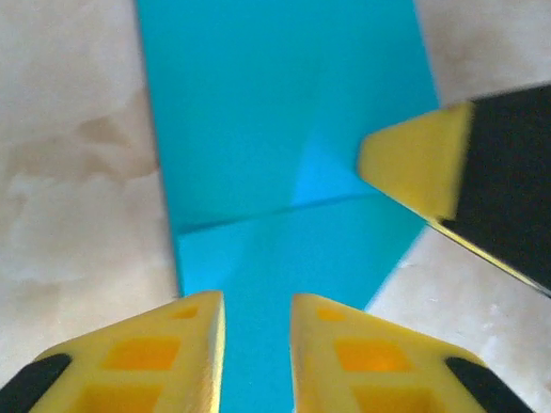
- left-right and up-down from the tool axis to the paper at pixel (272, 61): Right 0.5 cm / up 3.9 cm.
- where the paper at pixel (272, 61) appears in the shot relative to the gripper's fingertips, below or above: Above.
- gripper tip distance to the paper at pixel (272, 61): 8.7 cm.
